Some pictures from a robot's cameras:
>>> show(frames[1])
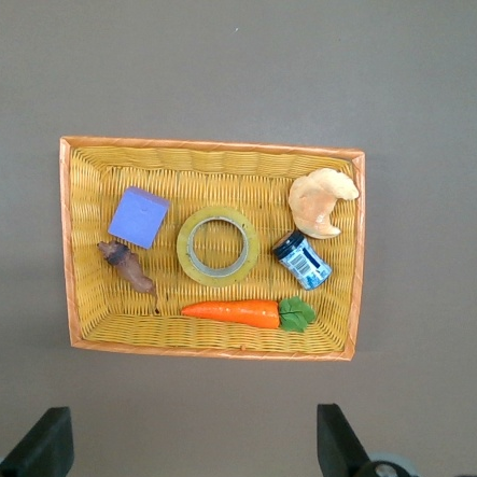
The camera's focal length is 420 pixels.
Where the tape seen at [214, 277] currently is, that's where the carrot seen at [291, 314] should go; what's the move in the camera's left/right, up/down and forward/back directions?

109 mm left, 54 mm up, 15 mm back

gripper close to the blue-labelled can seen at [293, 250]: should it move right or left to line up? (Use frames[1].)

Right

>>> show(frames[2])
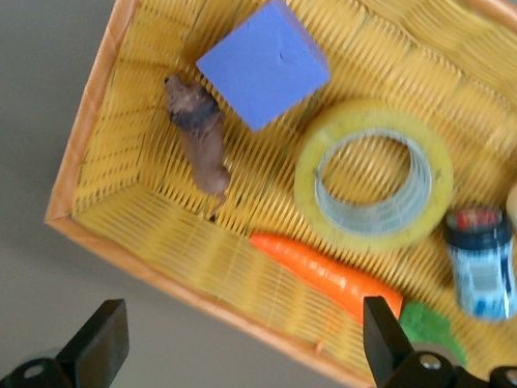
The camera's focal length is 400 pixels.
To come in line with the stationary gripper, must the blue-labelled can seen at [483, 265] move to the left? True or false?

True

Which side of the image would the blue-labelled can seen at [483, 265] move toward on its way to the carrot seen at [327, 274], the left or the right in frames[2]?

Left

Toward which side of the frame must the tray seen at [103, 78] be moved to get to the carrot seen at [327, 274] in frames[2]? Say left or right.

Right

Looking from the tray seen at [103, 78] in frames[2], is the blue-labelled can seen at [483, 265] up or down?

Down

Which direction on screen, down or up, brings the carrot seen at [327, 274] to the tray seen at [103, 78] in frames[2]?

Up

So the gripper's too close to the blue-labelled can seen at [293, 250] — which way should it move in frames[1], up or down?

Down

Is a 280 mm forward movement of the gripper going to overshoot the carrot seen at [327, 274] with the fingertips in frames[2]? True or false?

True

